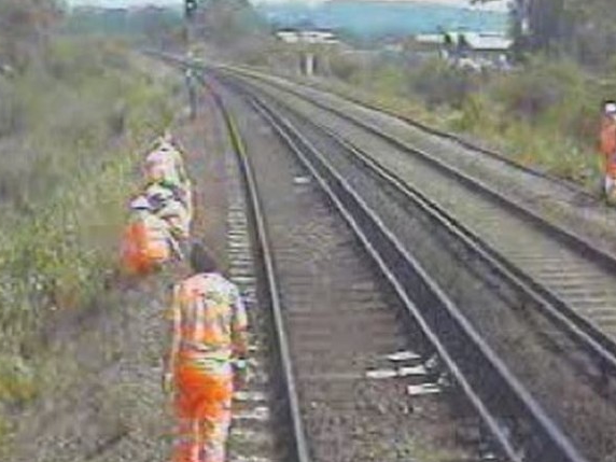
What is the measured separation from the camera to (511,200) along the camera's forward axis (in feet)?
77.8

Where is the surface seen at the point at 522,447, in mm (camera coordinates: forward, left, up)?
(10305, -1426, -1437)

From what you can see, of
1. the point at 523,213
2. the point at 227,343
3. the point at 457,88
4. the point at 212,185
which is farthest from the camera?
the point at 457,88

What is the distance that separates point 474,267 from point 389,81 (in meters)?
57.6

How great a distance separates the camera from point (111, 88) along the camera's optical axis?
63.0 metres

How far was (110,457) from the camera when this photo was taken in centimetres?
1041

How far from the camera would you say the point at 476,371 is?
12.5m

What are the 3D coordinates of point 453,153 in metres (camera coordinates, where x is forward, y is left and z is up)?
(33.21, -3.12, 1.66)

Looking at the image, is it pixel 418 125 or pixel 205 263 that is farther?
pixel 418 125

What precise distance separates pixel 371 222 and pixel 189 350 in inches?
481

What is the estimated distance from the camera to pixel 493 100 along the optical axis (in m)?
56.1

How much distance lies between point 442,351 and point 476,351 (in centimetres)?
36

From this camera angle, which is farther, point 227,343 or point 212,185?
point 212,185

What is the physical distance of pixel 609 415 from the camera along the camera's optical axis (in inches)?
438

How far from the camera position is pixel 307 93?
58012 millimetres

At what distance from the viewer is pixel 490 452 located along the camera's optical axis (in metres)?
10.2

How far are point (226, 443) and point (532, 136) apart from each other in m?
29.9

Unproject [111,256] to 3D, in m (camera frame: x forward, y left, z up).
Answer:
(18.21, 2.30, -0.30)

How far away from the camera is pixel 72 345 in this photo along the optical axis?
14447 millimetres

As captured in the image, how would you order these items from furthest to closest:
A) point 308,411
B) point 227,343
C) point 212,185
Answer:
1. point 212,185
2. point 308,411
3. point 227,343

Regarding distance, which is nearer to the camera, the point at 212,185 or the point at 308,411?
the point at 308,411

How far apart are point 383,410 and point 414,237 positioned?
890 cm

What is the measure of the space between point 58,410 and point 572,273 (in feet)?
24.1
